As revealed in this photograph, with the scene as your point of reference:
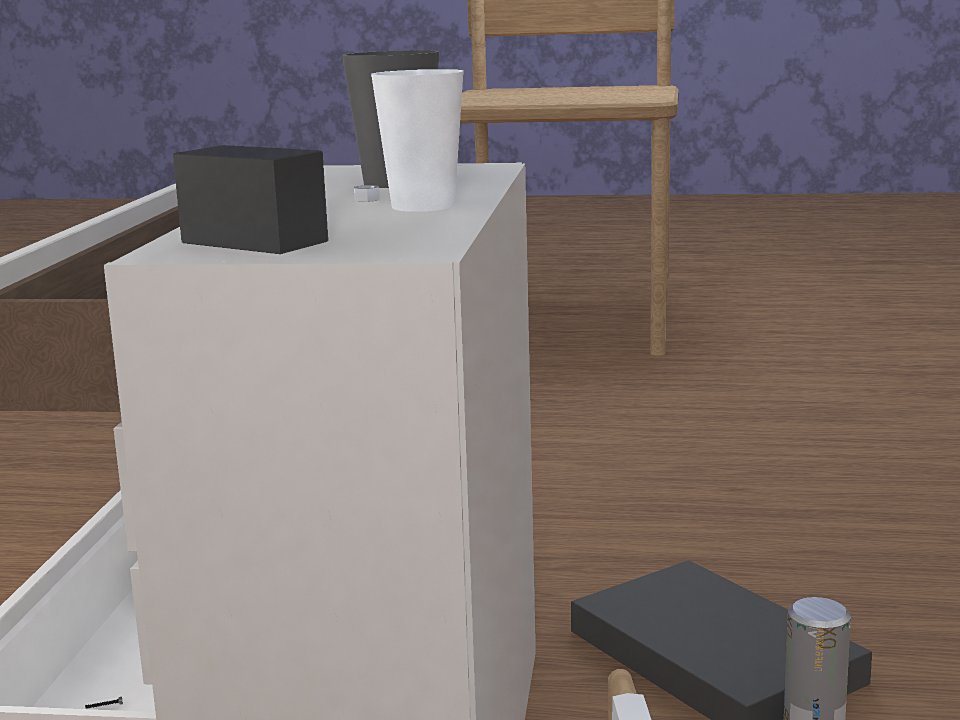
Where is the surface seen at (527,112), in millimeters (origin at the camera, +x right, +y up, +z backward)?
(84, 440, -2268)

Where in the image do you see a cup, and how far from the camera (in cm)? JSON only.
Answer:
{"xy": [420, 135], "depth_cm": 91.9}

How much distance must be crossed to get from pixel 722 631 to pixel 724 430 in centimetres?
71.2

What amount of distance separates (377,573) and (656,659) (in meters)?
0.508

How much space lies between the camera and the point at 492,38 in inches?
161.87

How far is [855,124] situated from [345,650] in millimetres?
3544

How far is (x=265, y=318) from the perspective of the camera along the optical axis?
780mm

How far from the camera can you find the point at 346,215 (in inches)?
36.77

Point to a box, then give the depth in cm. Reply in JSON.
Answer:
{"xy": [700, 640], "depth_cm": 125.9}

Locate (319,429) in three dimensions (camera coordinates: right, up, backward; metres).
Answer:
(-0.100, -0.043, -0.796)

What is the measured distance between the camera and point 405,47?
416.2cm

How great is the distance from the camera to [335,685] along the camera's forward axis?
846mm

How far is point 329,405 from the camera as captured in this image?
2.595ft

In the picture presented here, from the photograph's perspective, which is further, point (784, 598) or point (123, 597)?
point (784, 598)

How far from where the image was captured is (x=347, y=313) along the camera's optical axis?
77.3 cm

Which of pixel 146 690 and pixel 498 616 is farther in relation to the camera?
pixel 146 690

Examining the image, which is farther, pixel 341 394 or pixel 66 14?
pixel 66 14

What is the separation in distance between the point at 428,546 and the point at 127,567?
1.731 ft

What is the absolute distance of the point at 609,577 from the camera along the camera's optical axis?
148.2 cm
